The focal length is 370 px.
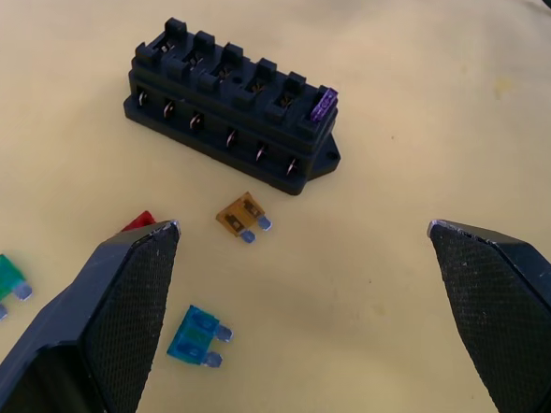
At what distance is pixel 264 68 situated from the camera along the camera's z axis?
173mm

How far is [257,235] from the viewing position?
161mm

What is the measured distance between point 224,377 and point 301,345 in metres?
0.030

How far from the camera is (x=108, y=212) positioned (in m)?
0.154

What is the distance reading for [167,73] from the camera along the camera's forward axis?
169 millimetres

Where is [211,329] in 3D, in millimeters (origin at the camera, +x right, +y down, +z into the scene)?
(-23, 45, 134)

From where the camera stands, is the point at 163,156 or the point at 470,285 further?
the point at 163,156

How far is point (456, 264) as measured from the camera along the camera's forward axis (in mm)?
91

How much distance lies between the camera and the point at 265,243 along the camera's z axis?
6.29 inches

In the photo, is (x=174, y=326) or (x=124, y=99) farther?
(x=124, y=99)

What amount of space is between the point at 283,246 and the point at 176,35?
115 mm

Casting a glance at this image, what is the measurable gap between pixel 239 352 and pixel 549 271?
99 millimetres

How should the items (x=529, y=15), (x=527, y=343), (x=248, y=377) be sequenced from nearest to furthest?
(x=527, y=343) → (x=248, y=377) → (x=529, y=15)

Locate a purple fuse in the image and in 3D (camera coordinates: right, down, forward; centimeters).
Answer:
[321,103], at (2.0, -4.6, 16.4)

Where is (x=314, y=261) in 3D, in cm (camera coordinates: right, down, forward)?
(1.7, 2.3, 15.8)

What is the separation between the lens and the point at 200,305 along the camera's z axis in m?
0.139

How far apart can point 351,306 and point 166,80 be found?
0.423 ft

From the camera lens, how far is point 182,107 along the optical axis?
0.175 metres
